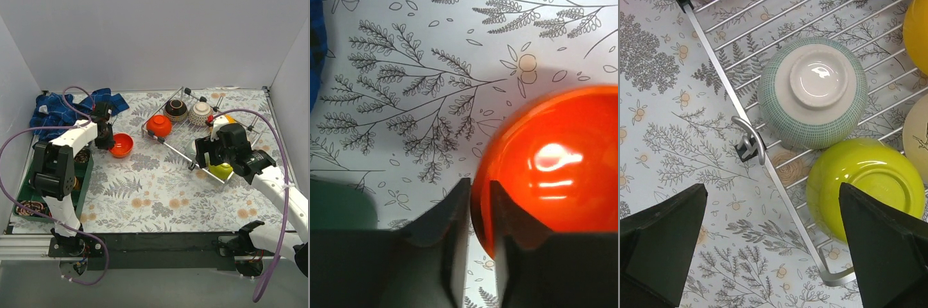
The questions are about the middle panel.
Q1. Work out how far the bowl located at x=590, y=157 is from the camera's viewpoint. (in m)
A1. Approximately 0.149 metres.

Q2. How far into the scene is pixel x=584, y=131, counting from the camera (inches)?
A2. 5.6 inches or so.

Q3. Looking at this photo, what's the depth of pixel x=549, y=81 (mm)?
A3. Roughly 159 millimetres from the viewpoint.

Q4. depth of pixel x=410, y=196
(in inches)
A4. Looks like 7.8 inches.

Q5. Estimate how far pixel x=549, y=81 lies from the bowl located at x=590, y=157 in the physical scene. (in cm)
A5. About 5.1 centimetres.

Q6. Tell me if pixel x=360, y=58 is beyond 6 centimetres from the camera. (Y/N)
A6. Y

